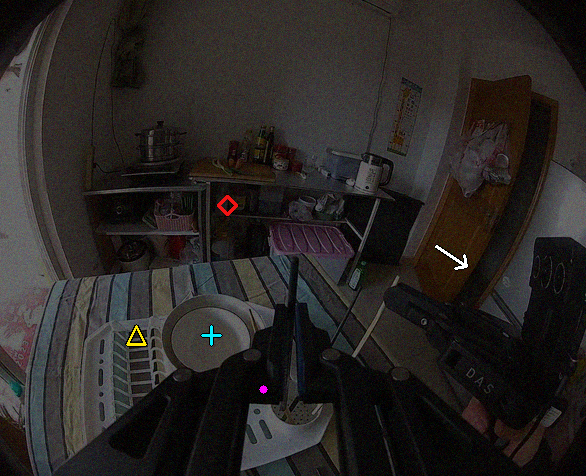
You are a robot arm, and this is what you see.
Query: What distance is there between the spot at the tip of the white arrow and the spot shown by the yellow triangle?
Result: Roughly 67.0 inches.
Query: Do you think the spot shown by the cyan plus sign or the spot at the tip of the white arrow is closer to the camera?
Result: The spot shown by the cyan plus sign.
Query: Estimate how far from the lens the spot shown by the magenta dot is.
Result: Roughly 2.6 inches.
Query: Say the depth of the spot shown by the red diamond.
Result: Roughly 56.0 inches.
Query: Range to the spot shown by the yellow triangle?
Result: Roughly 12.6 inches.
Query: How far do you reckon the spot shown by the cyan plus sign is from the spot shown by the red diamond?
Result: Roughly 48.0 inches.
